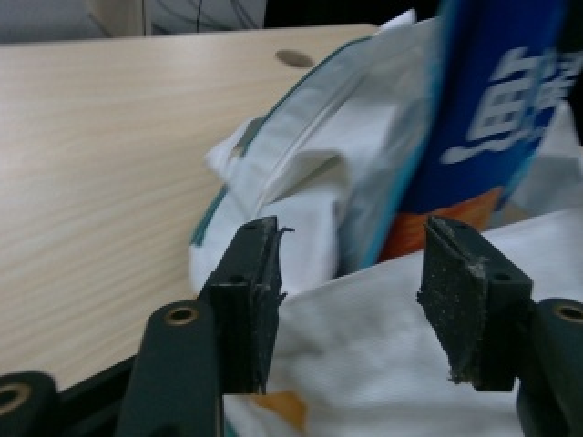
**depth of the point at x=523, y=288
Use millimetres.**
About 68 millimetres.

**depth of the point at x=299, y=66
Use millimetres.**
About 544 millimetres.

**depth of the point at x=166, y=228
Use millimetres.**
About 274 millimetres.

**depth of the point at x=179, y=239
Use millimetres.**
About 270 millimetres.

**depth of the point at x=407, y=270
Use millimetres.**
About 182 millimetres.

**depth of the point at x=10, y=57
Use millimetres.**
About 384 millimetres.

